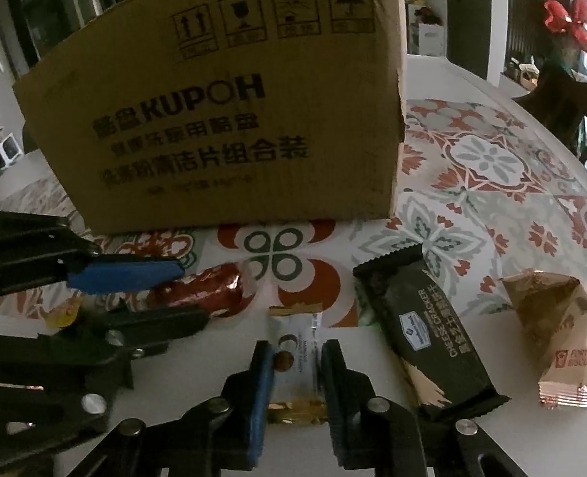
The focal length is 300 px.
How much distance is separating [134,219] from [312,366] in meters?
0.160

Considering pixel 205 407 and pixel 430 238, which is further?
pixel 430 238

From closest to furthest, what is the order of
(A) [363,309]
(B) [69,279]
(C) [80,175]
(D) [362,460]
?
(D) [362,460], (B) [69,279], (A) [363,309], (C) [80,175]

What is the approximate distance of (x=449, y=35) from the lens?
2340mm

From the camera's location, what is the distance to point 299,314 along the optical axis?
0.133 meters

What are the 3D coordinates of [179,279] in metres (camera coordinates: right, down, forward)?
(-0.059, 0.020, 0.144)

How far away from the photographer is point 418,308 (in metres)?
0.122

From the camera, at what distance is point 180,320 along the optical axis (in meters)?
0.115

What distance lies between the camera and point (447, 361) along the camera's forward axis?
0.102 metres

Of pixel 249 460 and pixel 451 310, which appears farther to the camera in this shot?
pixel 451 310

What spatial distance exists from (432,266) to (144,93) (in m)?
0.175

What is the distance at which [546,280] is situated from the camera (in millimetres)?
91

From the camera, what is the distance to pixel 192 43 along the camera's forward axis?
102 mm

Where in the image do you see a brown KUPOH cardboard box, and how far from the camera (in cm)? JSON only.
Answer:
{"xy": [234, 116], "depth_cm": 13.0}

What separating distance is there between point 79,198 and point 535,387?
303 millimetres

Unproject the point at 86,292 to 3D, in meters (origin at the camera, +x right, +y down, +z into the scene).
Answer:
(-0.096, 0.022, 0.110)

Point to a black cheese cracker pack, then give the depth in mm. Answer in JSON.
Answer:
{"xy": [424, 337], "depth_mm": 112}

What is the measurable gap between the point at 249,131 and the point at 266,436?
13.7 cm

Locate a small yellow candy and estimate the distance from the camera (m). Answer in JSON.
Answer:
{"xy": [65, 317], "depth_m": 0.137}

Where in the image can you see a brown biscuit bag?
(566, 337)

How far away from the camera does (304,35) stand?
98 mm
